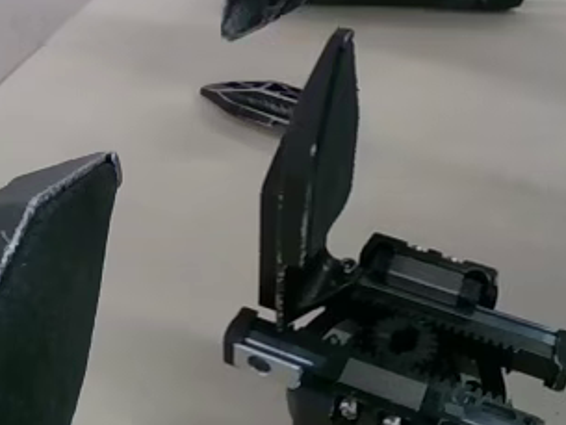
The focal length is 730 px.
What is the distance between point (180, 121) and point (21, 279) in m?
0.30

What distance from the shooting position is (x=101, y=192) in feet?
0.31

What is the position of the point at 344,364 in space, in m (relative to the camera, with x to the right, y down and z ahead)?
(0.015, 0.036, 0.179)

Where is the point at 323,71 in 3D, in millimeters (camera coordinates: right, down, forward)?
(9, -31, 157)

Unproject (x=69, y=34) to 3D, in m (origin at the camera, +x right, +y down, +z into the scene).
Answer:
(-0.129, -0.108, 0.439)

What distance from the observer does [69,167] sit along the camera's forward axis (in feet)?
0.30

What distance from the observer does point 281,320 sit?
188 mm

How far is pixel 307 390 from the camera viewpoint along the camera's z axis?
17.5 cm

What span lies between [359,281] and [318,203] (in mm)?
40

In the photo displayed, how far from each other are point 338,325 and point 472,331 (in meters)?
0.04

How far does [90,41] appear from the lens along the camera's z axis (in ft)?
1.41

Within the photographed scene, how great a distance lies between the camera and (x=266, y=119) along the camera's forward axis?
345 mm

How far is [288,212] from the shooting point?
0.540 feet

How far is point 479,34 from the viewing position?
43.9cm

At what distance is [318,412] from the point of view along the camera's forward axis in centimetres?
17.4
